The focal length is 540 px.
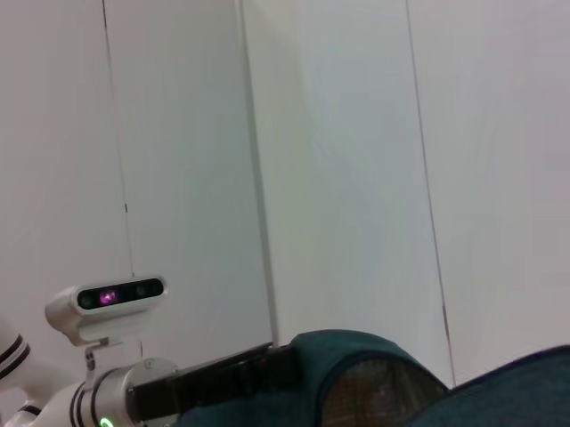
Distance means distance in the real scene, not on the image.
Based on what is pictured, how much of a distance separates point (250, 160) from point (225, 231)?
209 millimetres

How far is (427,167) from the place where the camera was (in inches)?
30.68

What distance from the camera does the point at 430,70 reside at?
0.746 meters

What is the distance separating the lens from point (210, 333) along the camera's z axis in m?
1.482

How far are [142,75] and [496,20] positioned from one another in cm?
102.6

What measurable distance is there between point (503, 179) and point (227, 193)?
0.929 meters

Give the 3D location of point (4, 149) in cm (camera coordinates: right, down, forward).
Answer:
(-71.6, -16.5, 136.3)

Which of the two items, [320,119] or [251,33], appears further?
[251,33]

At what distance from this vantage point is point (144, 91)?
142.9 centimetres

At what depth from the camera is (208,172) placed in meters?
1.465

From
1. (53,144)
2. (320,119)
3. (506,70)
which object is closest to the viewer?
(506,70)

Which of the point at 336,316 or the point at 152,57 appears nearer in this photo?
the point at 336,316

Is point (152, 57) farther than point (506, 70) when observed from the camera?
Yes

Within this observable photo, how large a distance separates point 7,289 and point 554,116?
1312mm

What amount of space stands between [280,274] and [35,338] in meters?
0.651

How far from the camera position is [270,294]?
1.500 meters

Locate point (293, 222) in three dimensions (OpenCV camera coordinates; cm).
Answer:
(0.6, 1.8, 127.6)

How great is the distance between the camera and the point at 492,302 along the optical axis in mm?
695

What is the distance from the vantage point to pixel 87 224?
1409 mm

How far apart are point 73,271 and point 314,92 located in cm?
79.5

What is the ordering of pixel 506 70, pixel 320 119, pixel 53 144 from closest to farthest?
1. pixel 506 70
2. pixel 320 119
3. pixel 53 144

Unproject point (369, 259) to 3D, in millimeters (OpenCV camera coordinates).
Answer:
(140, 79, 966)

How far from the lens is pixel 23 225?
137.9 cm
